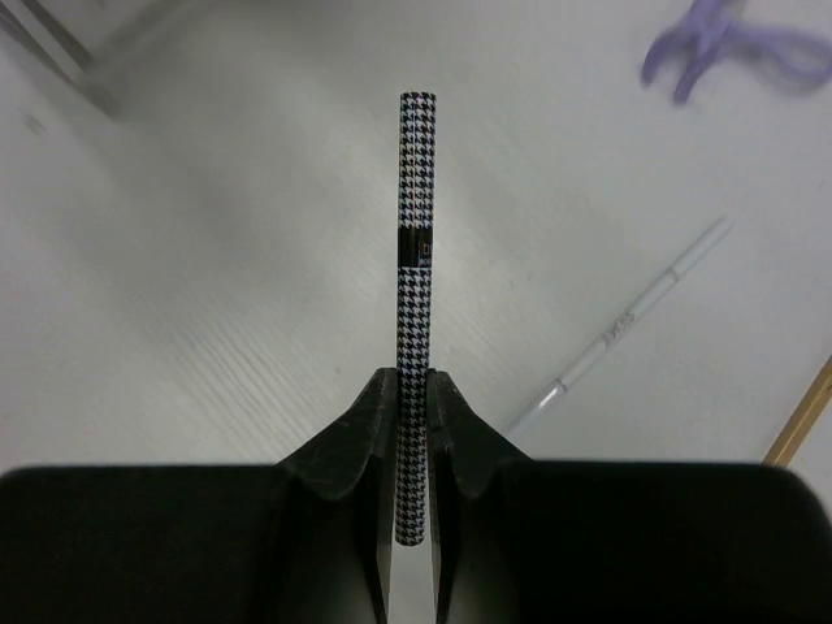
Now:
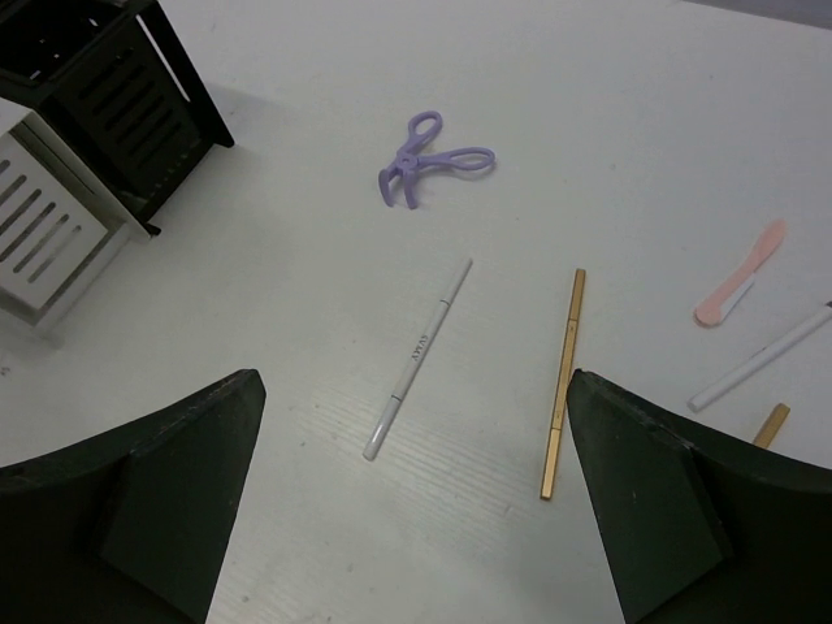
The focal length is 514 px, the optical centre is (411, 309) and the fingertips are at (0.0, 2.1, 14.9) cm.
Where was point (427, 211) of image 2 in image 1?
[695, 114]
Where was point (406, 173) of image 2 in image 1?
[705, 47]
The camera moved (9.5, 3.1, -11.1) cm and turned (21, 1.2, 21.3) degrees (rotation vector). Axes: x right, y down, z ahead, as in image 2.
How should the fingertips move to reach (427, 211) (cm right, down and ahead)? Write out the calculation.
In image 1: (695, 114)
Lens distortion: small
Without the rotation = (695, 114) rotated by (-21, -1.2, -21.3) degrees = (607, 231)
Disparity in x = 607 - 427 = 180 px
Pixels from centre = 607 - 411 = 196 px
Depth = (focal length · move right - pixels from centre · move ahead) / disparity = (514 · 9.5 - 196 · (-11.1)) / 180 = (4883 - (-2175.6)) / 180 = 7058.6 / 180 = 39.2 cm
Right of the camera = (x - centre x) · depth / focal length = (427 - 411) · 39.2 / 514 = 1.2 cm
Down from the camera = (y - centre y) · depth / focal length = (211 - 309) · 39.2 / 514 = -7.5 cm
From the fingertips = (right, down, depth) - fingertips = (1.2, -7.5, 39.2) - (0.0, 2.1, 14.9) = (1.2, -9.6, 24.3) cm
Would closing now pinch that exact spot? no
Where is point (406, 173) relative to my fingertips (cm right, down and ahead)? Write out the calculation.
In image 1: (705, 47)
Lens distortion: small
Without the rotation = (705, 47) rotated by (-21, -1.2, -21.3) degrees = (587, 181)
Disparity in x = 587 - 406 = 181 px
Pixels from centre = 587 - 411 = 176 px
Depth = (focal length · move right - pixels from centre · move ahead) / disparity = (514 · 9.5 - 176 · (-11.1)) / 181 = (4883 - (-1953.6)) / 181 = 6836.6 / 181 = 37.8 cm
Right of the camera = (x - centre x) · depth / focal length = (406 - 411) · 37.8 / 514 = -0.4 cm
Down from the camera = (y - centre y) · depth / focal length = (173 - 309) · 37.8 / 514 = -10.0 cm
From the fingertips = (right, down, depth) - fingertips = (-0.4, -10.0, 37.8) - (0.0, 2.1, 14.9) = (-0.4, -12.1, 22.9) cm
Would closing now pinch that exact spot? no
